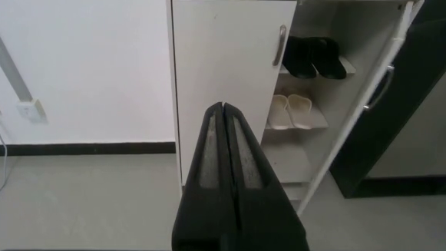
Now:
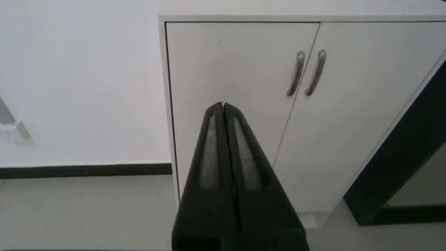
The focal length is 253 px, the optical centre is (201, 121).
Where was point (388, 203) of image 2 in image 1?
[368, 176]
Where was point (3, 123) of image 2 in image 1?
[22, 100]
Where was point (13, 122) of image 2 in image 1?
[31, 100]
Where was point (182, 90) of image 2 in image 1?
[184, 58]
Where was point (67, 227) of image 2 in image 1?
[78, 197]
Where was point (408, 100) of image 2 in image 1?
[376, 72]
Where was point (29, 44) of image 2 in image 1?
[50, 26]
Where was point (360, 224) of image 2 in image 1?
[345, 196]
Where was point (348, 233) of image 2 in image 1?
[334, 205]
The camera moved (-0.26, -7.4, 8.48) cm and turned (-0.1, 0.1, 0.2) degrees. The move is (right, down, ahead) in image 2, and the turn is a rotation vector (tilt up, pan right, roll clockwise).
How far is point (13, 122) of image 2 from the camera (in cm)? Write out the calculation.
In image 1: (31, 100)
Lens distortion: small
Without the rotation = (31, 100) rotated by (0.1, -0.1, -0.2) degrees = (30, 100)
Parallax in y = 100 - 122 = -22 px
Pixels from centre = 100 - 121 = -21 px
Depth = (focal length * move down - pixels from centre * move ahead) / parallax = (253 * (-7.4) - (-21) * 8.48) / (-22) = (-1872.2 - (-178.08)) / (-22) = -1694.12 / (-22) = 77.0 cm
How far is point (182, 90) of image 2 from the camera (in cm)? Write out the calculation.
In image 1: (184, 58)
Lens distortion: small
Without the rotation = (184, 58) rotated by (0.1, -0.1, -0.2) degrees = (183, 58)
Parallax in y = 58 - 90 = -32 px
Pixels from centre = 58 - 121 = -63 px
Depth = (focal length * move down - pixels from centre * move ahead) / parallax = (253 * (-7.4) - (-63) * 8.48) / (-32) = (-1872.2 - (-534.24)) / (-32) = -1337.96 / (-32) = 41.8 cm
